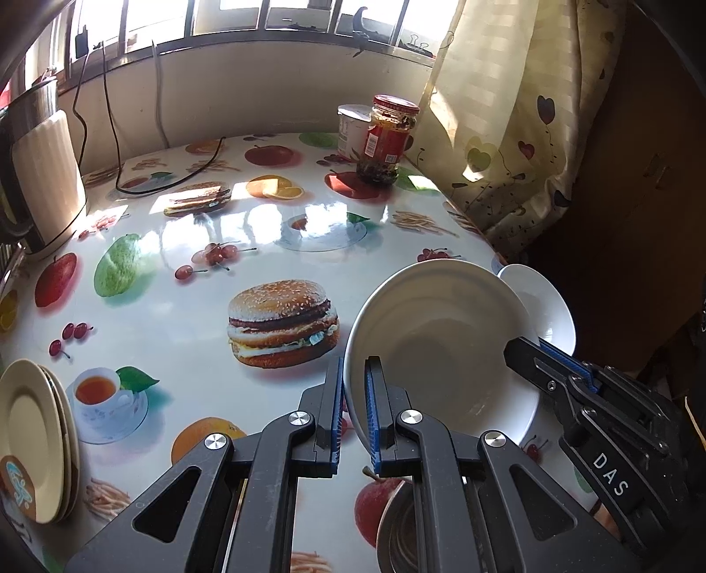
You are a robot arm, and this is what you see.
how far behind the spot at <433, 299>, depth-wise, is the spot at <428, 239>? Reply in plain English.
I'd say 7.2 in.

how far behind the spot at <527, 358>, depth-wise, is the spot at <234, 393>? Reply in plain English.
I'd say 2.2 in.

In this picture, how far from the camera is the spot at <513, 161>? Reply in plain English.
I'd say 18.5 in.

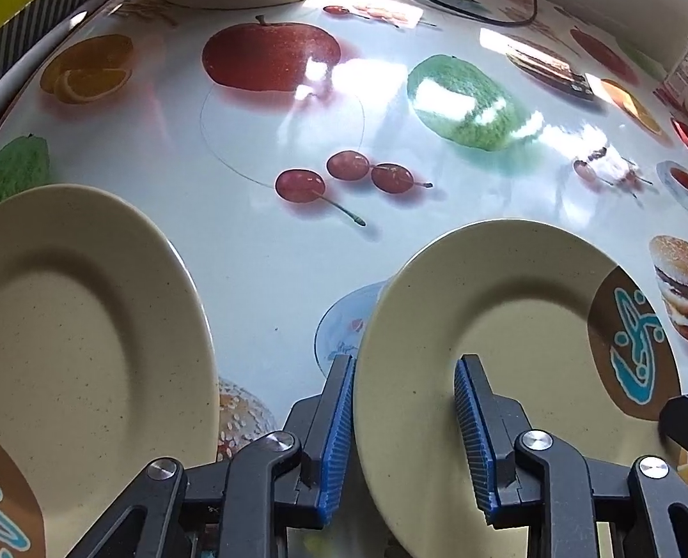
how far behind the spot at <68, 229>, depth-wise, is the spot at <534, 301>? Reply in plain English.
I'd say 1.0 in.

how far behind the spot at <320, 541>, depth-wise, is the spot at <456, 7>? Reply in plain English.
I'd say 6.9 in.

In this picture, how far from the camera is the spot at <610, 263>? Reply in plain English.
I'd say 5.7 in.

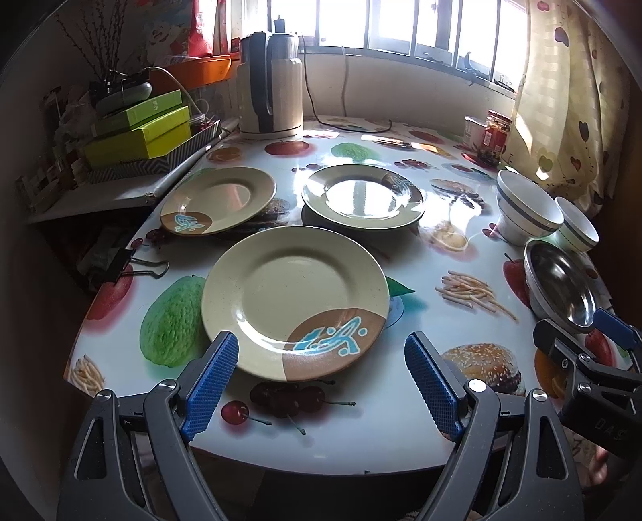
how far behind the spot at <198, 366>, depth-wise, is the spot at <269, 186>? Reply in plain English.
I'd say 7.9 in.

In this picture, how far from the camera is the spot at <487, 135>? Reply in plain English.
I'd say 16.4 in.

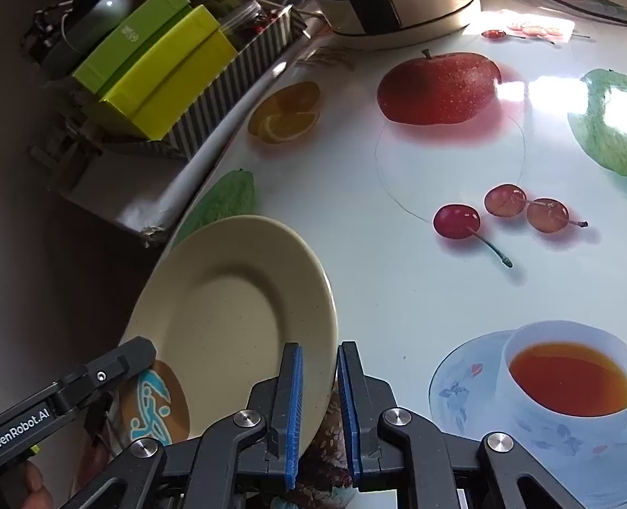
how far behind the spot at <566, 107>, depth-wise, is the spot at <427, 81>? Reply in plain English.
I'd say 2.2 in.

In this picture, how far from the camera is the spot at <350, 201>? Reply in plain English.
I'd say 6.7 in.

